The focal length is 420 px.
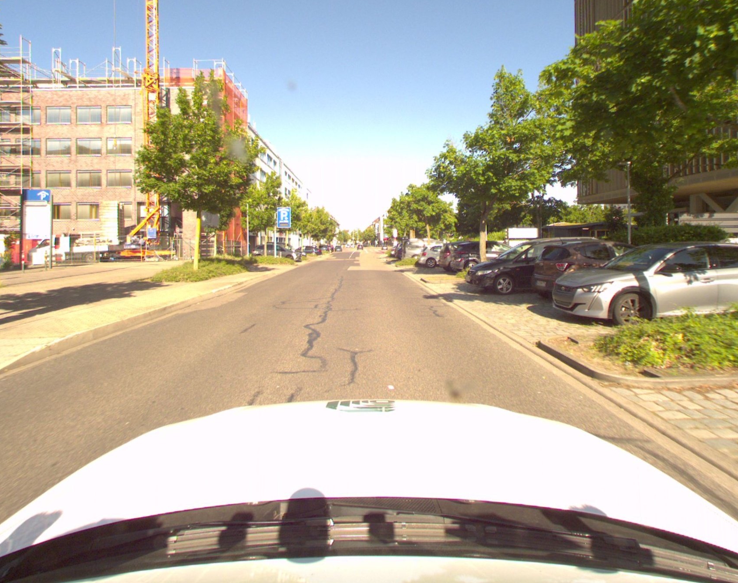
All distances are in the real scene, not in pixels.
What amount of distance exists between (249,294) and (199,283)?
3546 mm

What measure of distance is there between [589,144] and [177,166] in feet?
48.4

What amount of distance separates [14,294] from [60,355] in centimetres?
804

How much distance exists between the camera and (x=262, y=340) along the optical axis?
6768 millimetres

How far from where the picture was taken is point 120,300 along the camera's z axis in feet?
36.0

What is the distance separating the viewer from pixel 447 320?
27.7 ft

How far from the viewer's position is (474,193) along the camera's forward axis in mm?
17252

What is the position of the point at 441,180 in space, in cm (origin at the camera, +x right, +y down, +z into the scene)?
(292, -448, 1688)

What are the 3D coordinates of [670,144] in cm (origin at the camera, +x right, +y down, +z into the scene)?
(1256, -608, 1746)

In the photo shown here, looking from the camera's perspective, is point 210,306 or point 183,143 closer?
point 210,306

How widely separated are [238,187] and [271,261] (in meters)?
12.8

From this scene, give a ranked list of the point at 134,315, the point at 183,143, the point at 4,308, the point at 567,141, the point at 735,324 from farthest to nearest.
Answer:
the point at 183,143, the point at 4,308, the point at 134,315, the point at 567,141, the point at 735,324

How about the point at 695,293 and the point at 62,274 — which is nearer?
the point at 695,293

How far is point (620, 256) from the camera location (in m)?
8.59

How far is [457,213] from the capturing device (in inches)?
2973

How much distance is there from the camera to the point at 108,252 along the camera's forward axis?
31.4 metres

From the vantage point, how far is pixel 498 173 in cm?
1504

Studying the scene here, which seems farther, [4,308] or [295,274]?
[295,274]

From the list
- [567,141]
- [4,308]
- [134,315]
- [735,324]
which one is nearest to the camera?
[735,324]

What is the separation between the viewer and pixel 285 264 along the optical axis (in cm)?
3127

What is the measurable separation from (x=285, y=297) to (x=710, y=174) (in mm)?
28812

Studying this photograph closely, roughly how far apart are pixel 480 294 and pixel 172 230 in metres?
37.3

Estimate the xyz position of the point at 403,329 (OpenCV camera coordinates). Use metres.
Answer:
(0.59, 0.63, 7.55)
